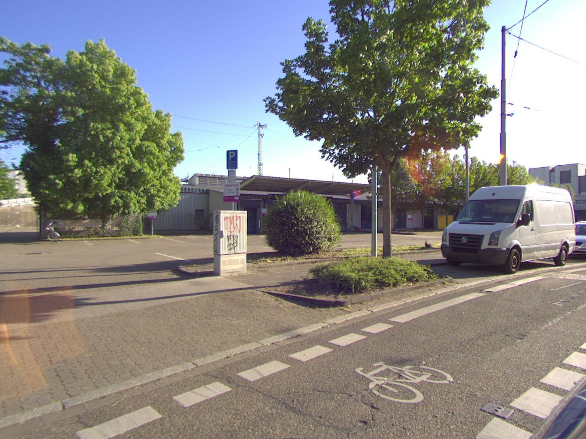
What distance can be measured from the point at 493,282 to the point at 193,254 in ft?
32.7

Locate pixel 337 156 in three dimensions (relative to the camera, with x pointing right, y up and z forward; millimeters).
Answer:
(1067, 1447, 8588)

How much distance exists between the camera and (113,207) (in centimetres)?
2449

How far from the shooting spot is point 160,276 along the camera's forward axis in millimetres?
8415

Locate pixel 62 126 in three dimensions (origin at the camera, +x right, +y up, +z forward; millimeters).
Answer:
(-19703, 7665, 31010)

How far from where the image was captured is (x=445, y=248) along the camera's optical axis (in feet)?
36.5

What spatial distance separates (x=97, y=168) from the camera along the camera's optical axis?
2308 cm

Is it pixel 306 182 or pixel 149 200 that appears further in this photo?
pixel 306 182

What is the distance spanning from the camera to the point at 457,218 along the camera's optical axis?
11774 mm

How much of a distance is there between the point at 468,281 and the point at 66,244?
19.7 m

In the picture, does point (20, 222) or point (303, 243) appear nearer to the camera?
point (303, 243)

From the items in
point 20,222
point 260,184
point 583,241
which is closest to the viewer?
point 583,241

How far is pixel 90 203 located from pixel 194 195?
14621mm

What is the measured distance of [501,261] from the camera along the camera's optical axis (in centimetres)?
998

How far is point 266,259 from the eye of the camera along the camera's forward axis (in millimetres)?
10610

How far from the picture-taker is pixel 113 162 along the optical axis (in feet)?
80.6

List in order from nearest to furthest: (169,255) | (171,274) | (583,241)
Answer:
1. (171,274)
2. (169,255)
3. (583,241)

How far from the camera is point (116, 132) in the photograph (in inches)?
971

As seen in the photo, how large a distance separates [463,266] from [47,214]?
912 inches

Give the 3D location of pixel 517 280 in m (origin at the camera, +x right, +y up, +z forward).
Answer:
(5.41, -1.40, 8.76)

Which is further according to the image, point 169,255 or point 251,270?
point 169,255

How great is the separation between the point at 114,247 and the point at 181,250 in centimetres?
398

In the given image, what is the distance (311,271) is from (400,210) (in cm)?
4222
